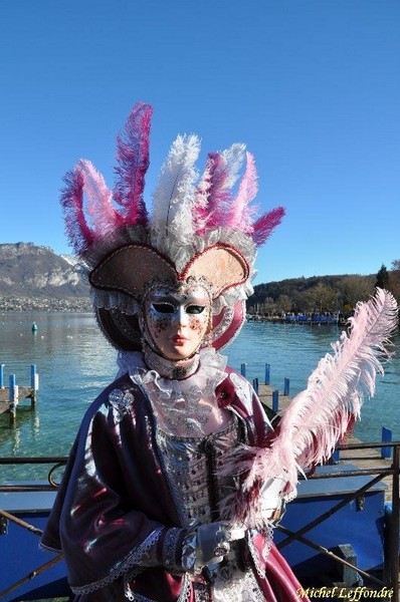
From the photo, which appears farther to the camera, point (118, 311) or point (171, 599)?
point (118, 311)

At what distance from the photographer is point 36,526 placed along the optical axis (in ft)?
10.6

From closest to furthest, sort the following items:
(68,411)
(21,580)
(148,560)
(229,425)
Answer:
(148,560), (229,425), (21,580), (68,411)

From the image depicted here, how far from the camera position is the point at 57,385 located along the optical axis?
82.2 feet

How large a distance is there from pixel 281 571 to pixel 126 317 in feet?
3.71

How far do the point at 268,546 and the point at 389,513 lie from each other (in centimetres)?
241

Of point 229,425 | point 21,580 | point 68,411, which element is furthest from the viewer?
point 68,411

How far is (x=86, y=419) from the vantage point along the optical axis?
163cm

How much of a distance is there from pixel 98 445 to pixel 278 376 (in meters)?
27.1

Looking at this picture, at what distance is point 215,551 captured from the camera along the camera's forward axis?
1.43m

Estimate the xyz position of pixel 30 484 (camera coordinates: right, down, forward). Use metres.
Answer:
(-1.25, 1.35, 3.57)

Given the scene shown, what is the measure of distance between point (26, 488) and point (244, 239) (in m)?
2.22

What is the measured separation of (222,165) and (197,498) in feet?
4.13

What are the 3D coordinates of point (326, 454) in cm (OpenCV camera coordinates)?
(46, 56, 176)

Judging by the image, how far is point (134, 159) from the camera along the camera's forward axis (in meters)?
1.84

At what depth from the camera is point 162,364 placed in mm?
1827

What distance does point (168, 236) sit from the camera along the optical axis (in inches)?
71.1

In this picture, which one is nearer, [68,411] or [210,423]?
[210,423]

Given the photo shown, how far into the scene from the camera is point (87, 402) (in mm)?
19984

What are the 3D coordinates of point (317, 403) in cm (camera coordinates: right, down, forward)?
(41, 36, 169)

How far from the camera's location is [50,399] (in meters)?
21.5

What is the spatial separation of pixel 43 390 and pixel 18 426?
6530mm
